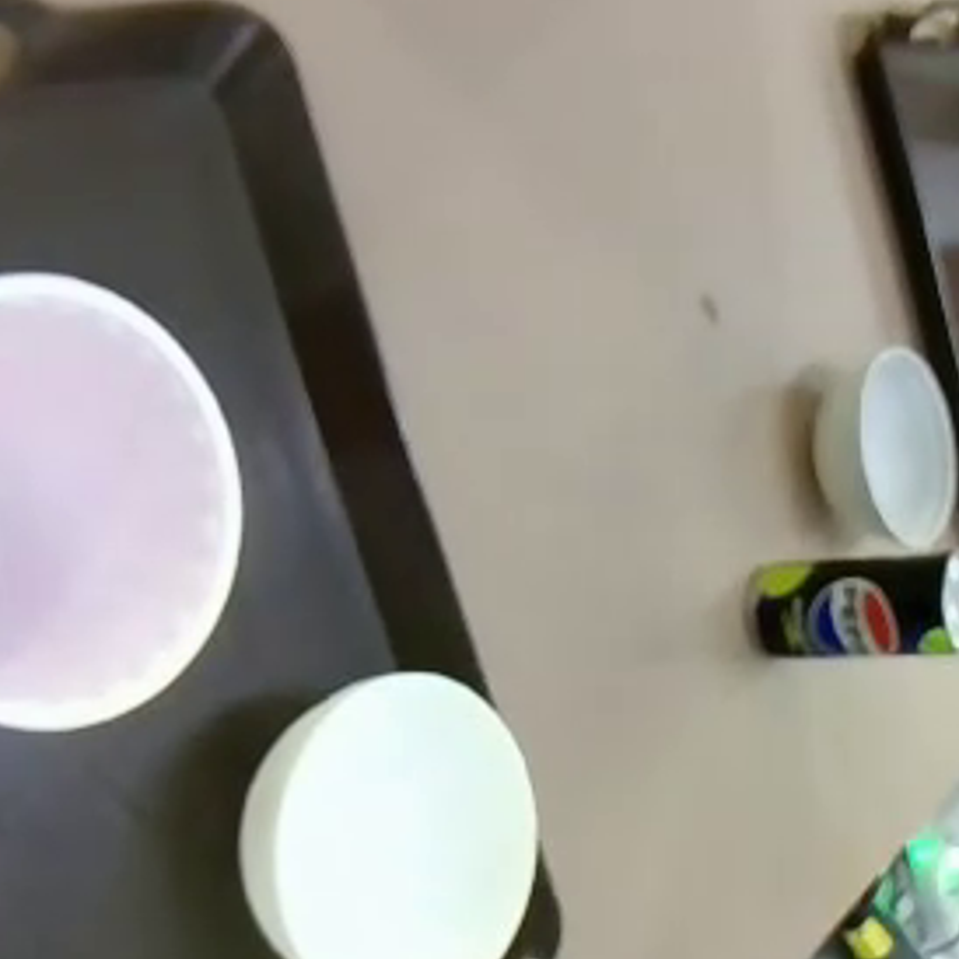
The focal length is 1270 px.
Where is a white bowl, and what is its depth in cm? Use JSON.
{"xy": [393, 806], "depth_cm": 39.5}
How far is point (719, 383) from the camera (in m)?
0.65
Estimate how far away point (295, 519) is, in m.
0.43
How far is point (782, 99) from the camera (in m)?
0.72
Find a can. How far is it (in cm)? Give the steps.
Location: (820, 610)
Edge pixels: (862, 561), (866, 656)
Apparent size = sqrt((866 - 862)^2 + (656 - 561)^2) = 95 px
Physical size: about 4.6 cm
Distance = focal length * physical size / apparent size = 1270 * 4.6 / 95 = 61.5 cm
